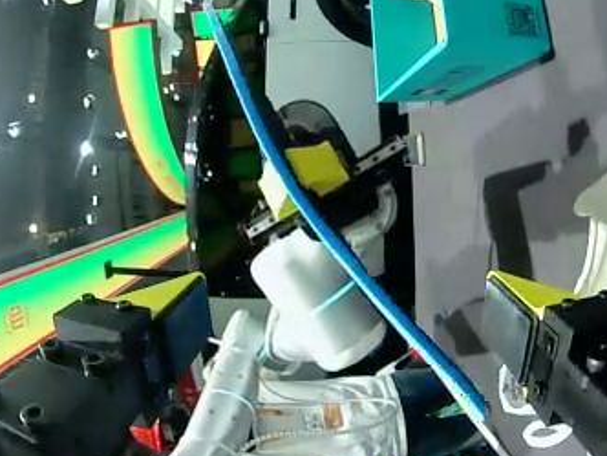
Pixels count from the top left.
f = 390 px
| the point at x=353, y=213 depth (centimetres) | 30 |
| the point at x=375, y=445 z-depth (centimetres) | 113 |
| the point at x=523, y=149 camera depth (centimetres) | 44 |
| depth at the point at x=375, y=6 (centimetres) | 67 |
